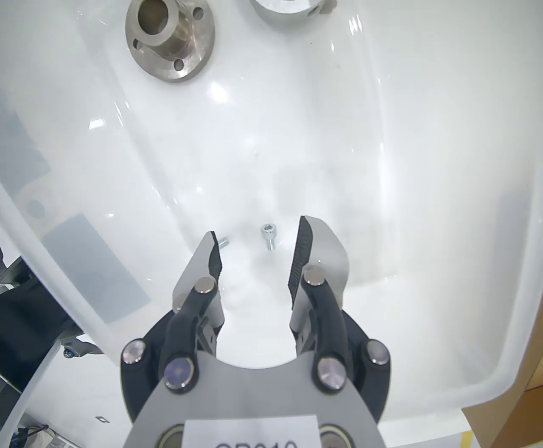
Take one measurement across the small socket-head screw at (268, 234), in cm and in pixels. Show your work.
Physical size ≈ 2.4 cm
Endpoints: (268, 224), (270, 250)
Apparent size = √((270 - 268)² + (250 - 224)²) = 26 px
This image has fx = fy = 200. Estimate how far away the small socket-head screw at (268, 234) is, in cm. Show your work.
Depth = focal length · physical size / apparent size = 200 · 2.4 / 26 = 18.5 cm
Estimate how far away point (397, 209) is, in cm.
15.7
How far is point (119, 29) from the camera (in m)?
0.125
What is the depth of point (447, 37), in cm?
10.9
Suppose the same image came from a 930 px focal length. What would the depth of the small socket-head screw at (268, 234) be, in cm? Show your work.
Depth = focal length · physical size / apparent size = 930 · 2.4 / 26 = 85.8 cm
